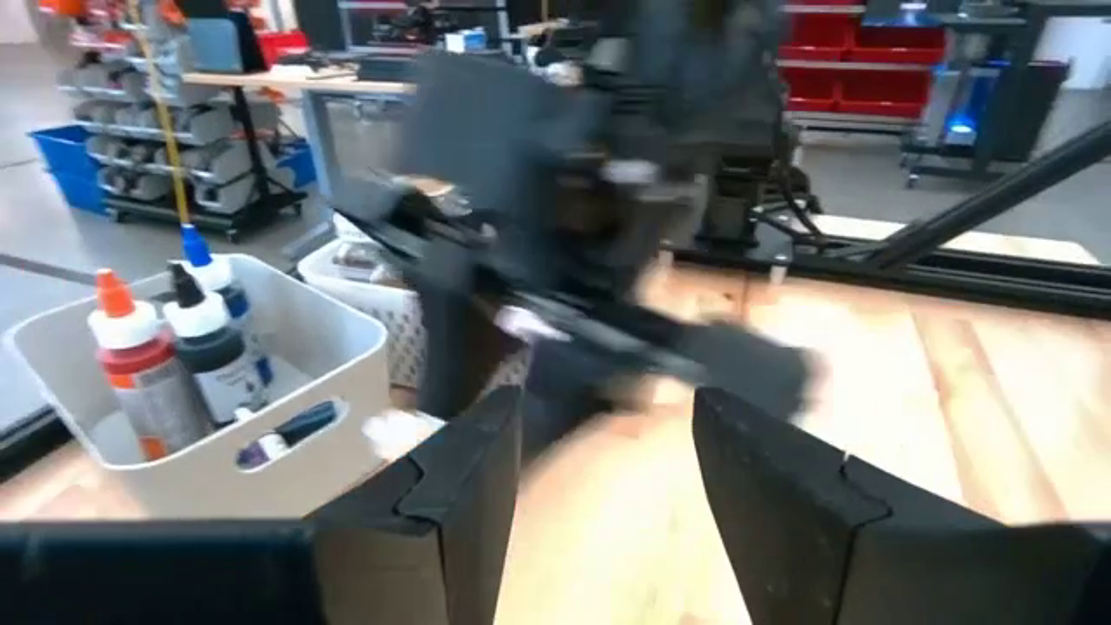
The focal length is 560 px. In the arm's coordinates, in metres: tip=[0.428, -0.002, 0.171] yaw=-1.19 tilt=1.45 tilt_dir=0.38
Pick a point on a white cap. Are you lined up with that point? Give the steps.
White cap: pixel (195, 322)
Going straight down, the gripper lands: below the image
Gap right in the image ≈ -0.208 m
Gap up in the image ≈ 0.181 m
Image right, in the arm's axes = (cos(yaw), sin(yaw)) = (cos(-1.19), sin(-1.19)) = (0.372, -0.928)
Image up, in the arm's axes = (-sin(yaw), cos(yaw)) = (0.928, 0.372)
Move = gap right × image right + gap up × image up = -0.208 × (0.372, -0.928) + 0.181 × (0.928, 0.372) = (0.091, 0.260) m
Target = tip + move = (0.428, -0.002) + (0.091, 0.260) = (0.519, 0.258) m
Distance to move = √(0.091² + 0.260²) = 0.275 m
Lined up (within 0.02 m)? 0.275 ≥ 0.02, so no
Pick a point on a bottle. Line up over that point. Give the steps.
Bottle: pixel (151, 382)
Going straight down, the gripper lands: below the image
Gap right in the image ≈ -0.234 m
Gap up in the image ≈ 0.169 m
Image right, in the arm's axes = (cos(yaw), sin(yaw)) = (cos(-1.19), sin(-1.19)) = (0.372, -0.928)
Image up, in the arm's axes = (-sin(yaw), cos(yaw)) = (0.928, 0.372)
Move = gap right × image right + gap up × image up = -0.234 × (0.372, -0.928) + 0.169 × (0.928, 0.372) = (0.070, 0.280) m
Target = tip + move = (0.428, -0.002) + (0.070, 0.280) = (0.498, 0.278) m
Distance to move = √(0.070² + 0.280²) = 0.289 m
Lined up before moving (within 0.02 m)? 0.289 ≥ 0.02, so no
